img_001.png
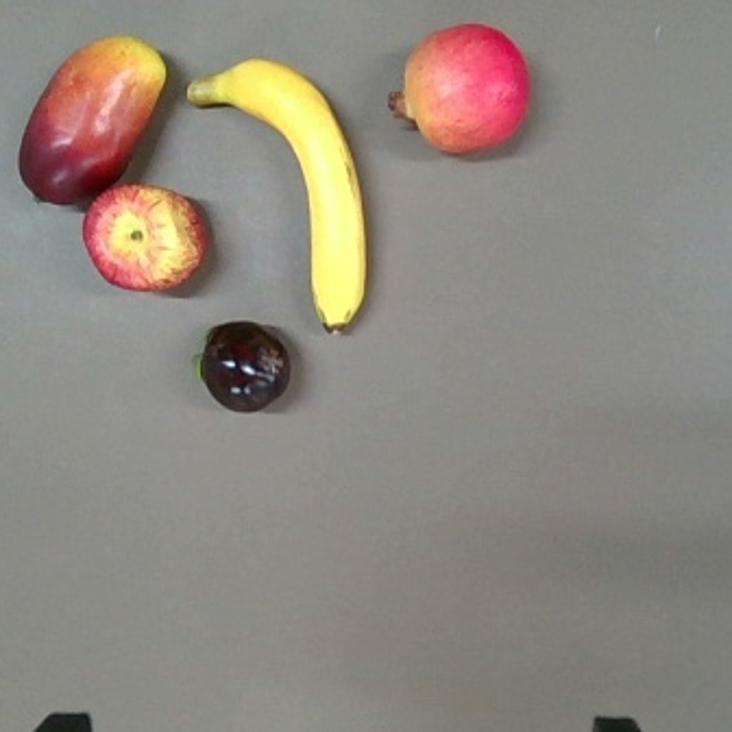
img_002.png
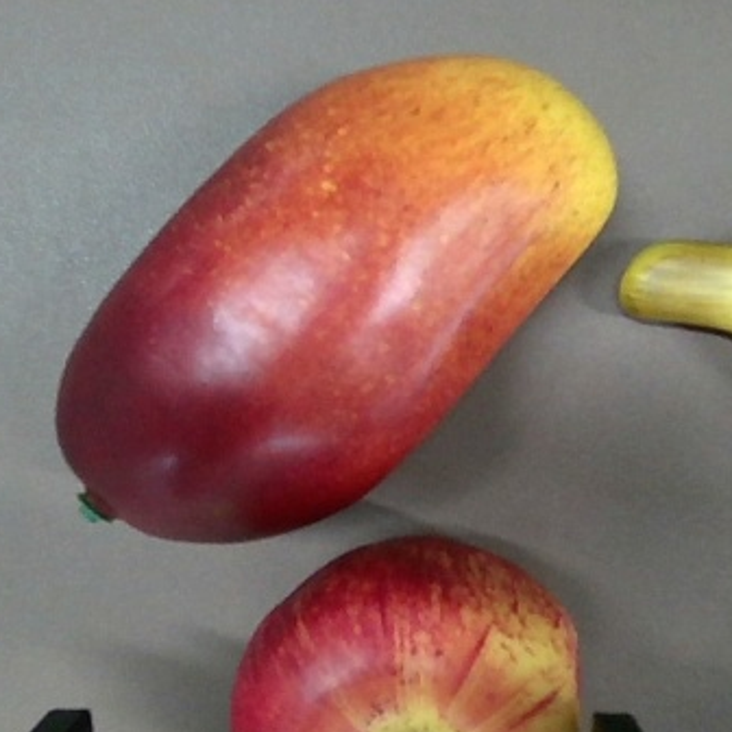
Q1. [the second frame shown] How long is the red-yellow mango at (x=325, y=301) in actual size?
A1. About 114 mm

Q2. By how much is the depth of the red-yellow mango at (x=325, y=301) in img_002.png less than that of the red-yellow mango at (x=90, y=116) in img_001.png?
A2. 387 mm

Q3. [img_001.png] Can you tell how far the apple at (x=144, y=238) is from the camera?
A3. About 531 mm

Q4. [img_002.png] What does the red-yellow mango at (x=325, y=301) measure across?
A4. About 61 mm

